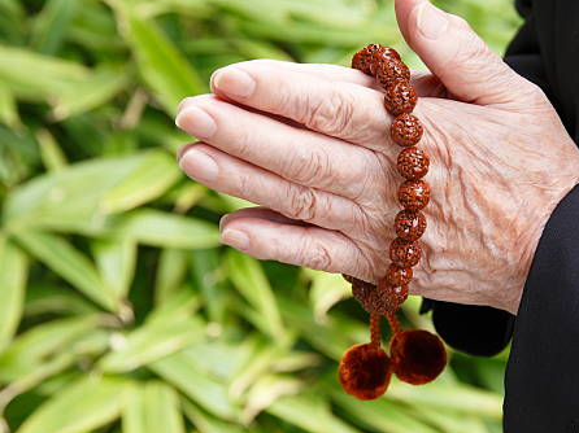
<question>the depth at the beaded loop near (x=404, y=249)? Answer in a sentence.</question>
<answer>Seen from the camera, the beaded loop near (x=404, y=249) lies at a depth of 21.5 inches.</answer>
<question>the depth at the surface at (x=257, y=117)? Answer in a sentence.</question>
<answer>Seen from the camera, the surface at (x=257, y=117) lies at a depth of 21.1 inches.</answer>
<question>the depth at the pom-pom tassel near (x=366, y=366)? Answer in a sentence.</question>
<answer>Seen from the camera, the pom-pom tassel near (x=366, y=366) lies at a depth of 23.5 inches.</answer>
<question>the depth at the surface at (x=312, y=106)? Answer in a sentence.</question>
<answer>Seen from the camera, the surface at (x=312, y=106) lies at a depth of 21.0 inches.</answer>
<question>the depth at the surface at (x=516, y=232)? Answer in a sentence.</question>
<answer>Seen from the camera, the surface at (x=516, y=232) lies at a depth of 21.9 inches.</answer>
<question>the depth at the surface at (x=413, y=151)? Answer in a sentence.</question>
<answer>Seen from the camera, the surface at (x=413, y=151) lies at a depth of 21.1 inches.</answer>
